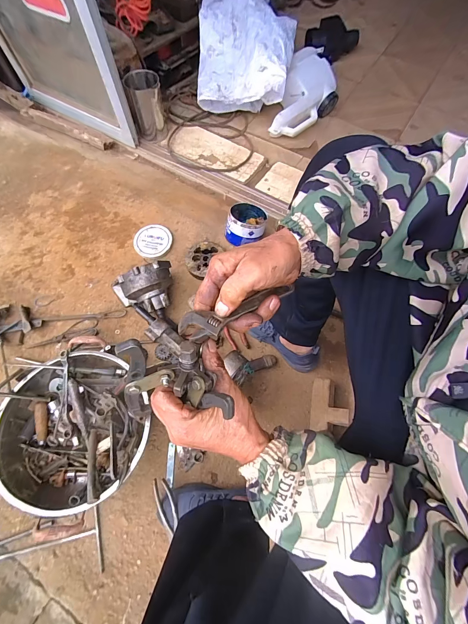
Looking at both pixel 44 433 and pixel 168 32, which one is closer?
pixel 44 433

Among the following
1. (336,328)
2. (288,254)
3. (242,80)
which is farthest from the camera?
(242,80)

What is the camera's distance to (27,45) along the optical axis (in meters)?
1.24

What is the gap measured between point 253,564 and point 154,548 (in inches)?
17.22

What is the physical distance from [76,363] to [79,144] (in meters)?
1.07

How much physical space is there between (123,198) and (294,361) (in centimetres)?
84.0

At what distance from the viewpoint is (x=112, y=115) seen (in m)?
1.25

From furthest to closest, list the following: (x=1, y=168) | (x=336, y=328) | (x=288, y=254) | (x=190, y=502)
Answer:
1. (x=1, y=168)
2. (x=336, y=328)
3. (x=190, y=502)
4. (x=288, y=254)

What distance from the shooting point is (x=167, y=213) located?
1007mm

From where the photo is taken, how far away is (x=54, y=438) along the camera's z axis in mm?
652

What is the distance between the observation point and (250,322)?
0.967ft

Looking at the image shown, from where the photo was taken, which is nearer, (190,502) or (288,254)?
(288,254)

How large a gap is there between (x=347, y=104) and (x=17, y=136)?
1.54m

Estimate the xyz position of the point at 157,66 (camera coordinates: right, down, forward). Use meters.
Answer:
(-0.390, -1.244, 1.437)

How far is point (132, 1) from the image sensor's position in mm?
1299

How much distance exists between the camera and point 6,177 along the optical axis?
3.609 feet

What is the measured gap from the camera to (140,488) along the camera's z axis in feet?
2.19

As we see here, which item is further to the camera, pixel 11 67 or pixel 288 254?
pixel 11 67

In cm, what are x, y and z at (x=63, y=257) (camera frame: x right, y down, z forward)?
(-56.8, -18.1, 93.0)

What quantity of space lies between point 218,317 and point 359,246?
177 mm

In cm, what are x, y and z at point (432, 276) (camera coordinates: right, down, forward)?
(25.6, -4.6, 37.1)

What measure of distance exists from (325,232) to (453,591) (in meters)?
0.31

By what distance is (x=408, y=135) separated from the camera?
4.444 feet
